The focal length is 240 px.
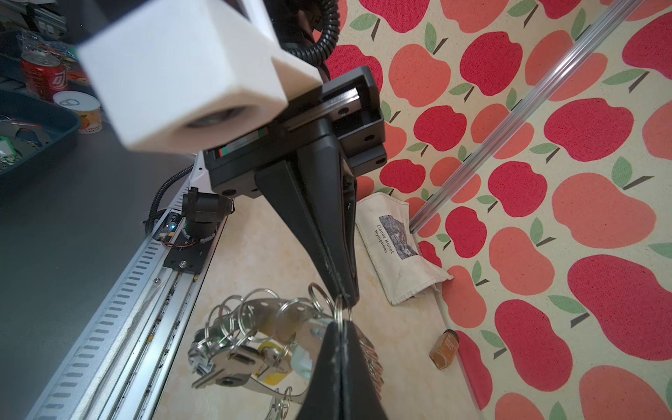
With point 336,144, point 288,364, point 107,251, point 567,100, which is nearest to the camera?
point 336,144

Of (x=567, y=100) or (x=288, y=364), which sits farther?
(x=567, y=100)

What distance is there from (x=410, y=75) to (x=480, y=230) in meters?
0.517

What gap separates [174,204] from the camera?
1.876 ft

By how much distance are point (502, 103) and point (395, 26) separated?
1.388 feet

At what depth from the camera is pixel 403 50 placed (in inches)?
24.90

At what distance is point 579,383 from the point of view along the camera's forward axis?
0.491 meters

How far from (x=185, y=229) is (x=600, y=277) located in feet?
2.995

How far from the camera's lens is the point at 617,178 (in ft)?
1.746

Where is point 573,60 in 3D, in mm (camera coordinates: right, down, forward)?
(656, -368, 660)

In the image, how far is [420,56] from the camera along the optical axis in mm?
647

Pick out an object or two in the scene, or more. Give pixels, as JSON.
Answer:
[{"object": "key", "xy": [225, 363]}, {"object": "keyring", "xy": [287, 312]}]

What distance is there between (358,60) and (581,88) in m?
0.613

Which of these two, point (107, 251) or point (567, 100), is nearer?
point (107, 251)

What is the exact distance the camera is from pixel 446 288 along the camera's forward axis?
2.726 feet

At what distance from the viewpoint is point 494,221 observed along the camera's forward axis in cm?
75.2

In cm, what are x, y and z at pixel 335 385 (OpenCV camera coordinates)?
(-0.1, 4.8, 6.5)

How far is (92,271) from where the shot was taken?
41.7cm
